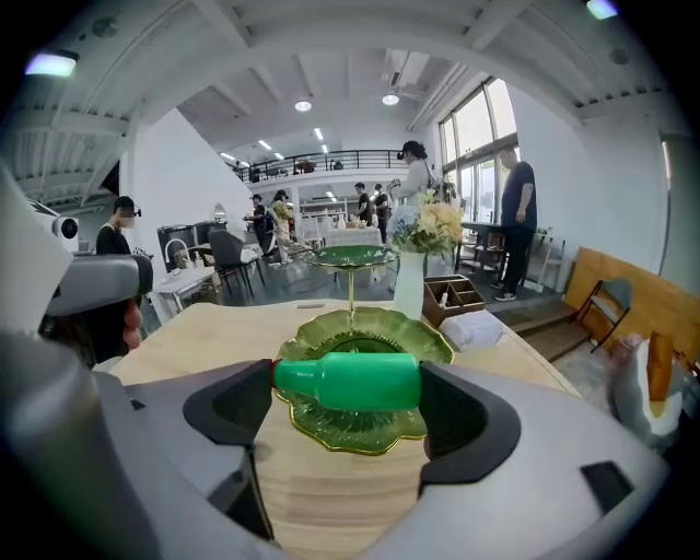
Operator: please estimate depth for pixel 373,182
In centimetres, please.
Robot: 526.3 centimetres.
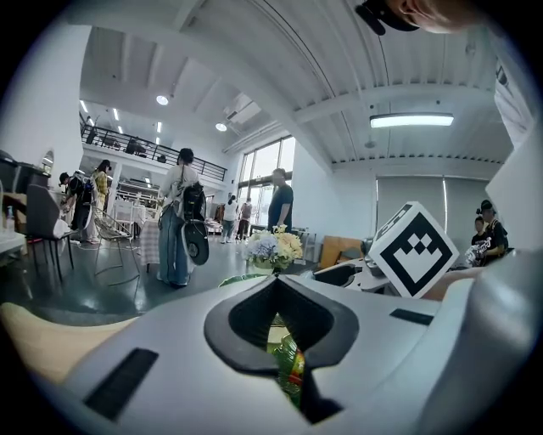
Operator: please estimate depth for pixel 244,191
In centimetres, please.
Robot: 556.9 centimetres.
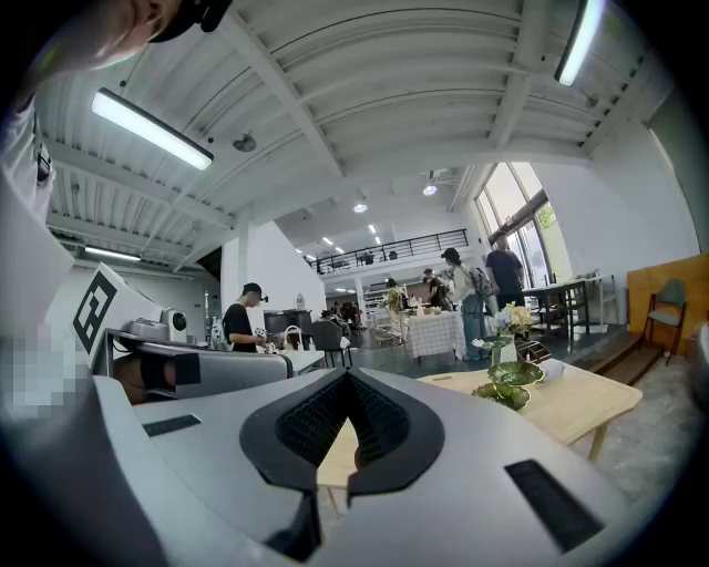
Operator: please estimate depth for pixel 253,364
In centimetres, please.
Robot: 9.1 centimetres.
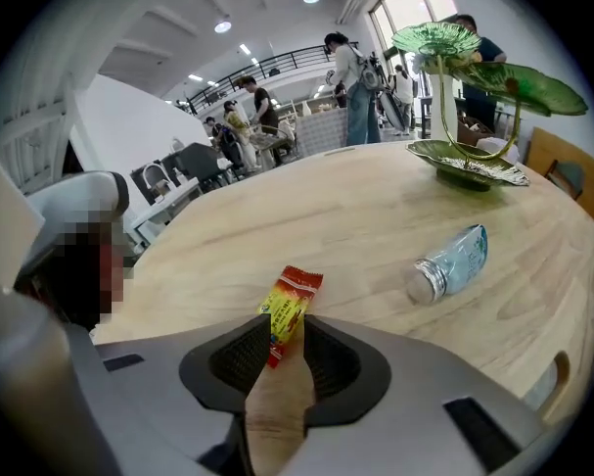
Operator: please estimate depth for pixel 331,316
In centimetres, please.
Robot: 10.4 centimetres.
